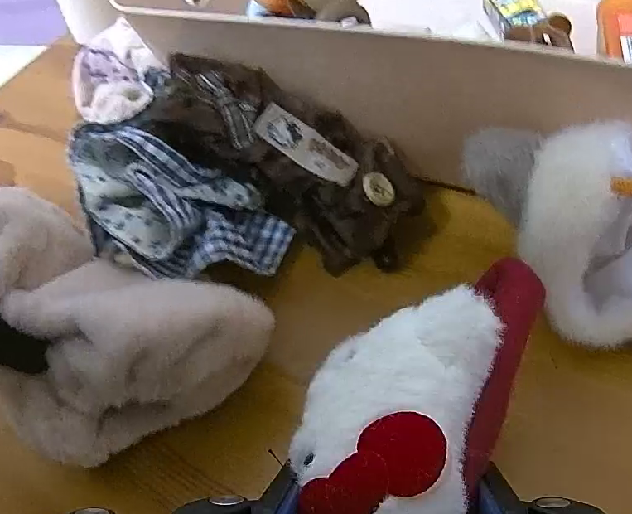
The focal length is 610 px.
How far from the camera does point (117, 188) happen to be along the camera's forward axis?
0.238 m

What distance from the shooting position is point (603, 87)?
0.619 feet

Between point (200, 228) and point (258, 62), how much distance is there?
2.91 inches

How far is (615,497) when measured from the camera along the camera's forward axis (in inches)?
6.97

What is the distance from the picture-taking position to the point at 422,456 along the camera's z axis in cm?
10.1

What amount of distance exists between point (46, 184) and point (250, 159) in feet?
0.546

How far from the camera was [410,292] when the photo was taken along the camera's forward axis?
0.249 m

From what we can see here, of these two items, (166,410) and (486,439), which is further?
(166,410)

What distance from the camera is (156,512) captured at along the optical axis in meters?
0.205

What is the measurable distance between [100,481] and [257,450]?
0.065 meters

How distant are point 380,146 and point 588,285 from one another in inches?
4.12

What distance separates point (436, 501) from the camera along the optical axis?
101 mm

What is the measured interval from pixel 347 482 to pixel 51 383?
0.136 meters

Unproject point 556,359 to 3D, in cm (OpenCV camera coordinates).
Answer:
(9.1, 3.8, 22.0)

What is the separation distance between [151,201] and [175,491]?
0.110 meters

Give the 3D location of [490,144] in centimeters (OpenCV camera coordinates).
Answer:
(6.6, -4.5, 23.0)

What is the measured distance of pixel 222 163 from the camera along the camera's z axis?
9.76 inches

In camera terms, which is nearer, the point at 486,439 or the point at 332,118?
the point at 486,439

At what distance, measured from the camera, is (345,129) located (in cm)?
25.9

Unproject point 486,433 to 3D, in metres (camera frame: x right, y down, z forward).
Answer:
(0.034, 0.035, 0.116)
